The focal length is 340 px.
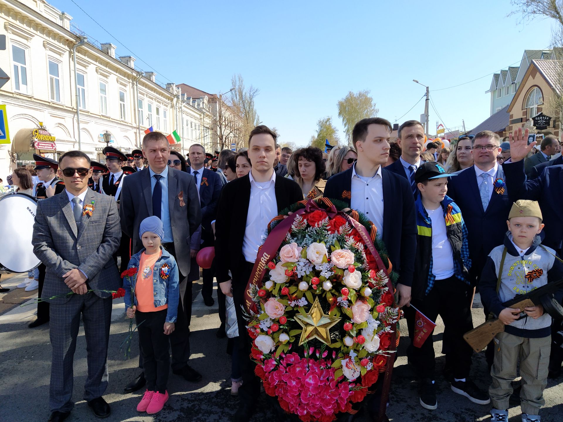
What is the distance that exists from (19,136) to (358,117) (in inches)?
1691

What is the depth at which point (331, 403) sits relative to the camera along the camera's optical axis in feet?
7.62

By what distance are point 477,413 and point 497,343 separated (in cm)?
65

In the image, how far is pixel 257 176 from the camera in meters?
3.09

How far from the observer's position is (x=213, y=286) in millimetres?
6551

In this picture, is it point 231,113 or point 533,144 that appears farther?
point 231,113

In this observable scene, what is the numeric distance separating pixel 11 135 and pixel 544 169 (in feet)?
74.8

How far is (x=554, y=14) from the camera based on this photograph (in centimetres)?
1661

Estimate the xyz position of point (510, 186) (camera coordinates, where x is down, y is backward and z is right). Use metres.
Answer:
(-0.24, -3.39, 2.26)

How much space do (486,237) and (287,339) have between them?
2.32 m

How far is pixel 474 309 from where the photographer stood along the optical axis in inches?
205

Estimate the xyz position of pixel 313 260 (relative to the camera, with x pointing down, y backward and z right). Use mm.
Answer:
(326, -2279, 215)

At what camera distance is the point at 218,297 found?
4.77 metres

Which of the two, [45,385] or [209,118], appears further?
[209,118]

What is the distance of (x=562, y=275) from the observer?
9.14 feet

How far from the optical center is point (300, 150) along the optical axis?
4.73m

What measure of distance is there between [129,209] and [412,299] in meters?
2.92

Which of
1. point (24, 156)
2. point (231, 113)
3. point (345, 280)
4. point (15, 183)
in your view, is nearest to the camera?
point (345, 280)

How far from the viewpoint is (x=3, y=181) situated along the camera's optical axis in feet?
54.3

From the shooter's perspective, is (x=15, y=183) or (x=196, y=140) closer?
(x=15, y=183)

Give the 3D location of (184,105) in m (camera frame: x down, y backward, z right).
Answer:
(-13.73, -44.50, -12.55)

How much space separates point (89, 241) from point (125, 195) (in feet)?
2.09

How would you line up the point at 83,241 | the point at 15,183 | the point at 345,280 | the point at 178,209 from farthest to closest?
the point at 15,183
the point at 178,209
the point at 83,241
the point at 345,280
